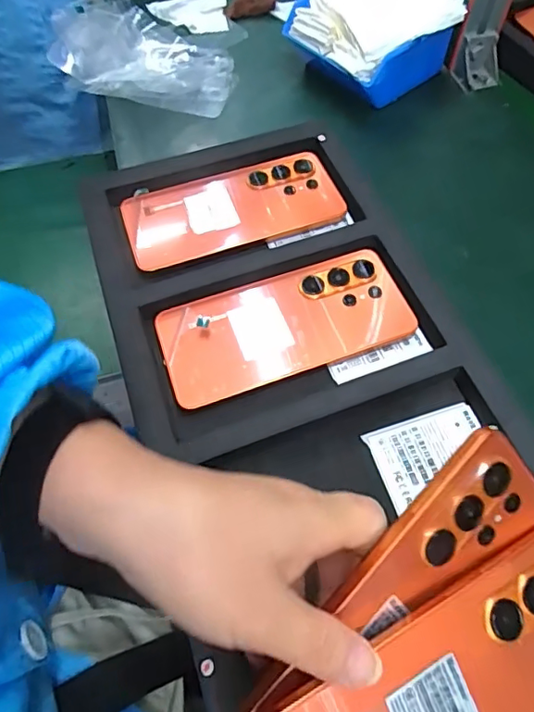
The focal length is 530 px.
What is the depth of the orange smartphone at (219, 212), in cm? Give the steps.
Edge pixels: (128, 239), (335, 184)
True size parallel to the image plane ≈ 17.2 cm
Size in pixels = √((335 − 128)² + (239 − 184)²) = 214 px
Distance = focal length × true size / size in pixels = 530 × 17.2 / 214 = 42.6 cm
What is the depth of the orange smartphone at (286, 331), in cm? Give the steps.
Edge pixels: (164, 366), (401, 291)
True size parallel to the image plane ≈ 17.1 cm
Size in pixels = √((401 − 164)² + (366 − 291)²) = 249 px
Distance = focal length × true size / size in pixels = 530 × 17.1 / 249 = 36.4 cm
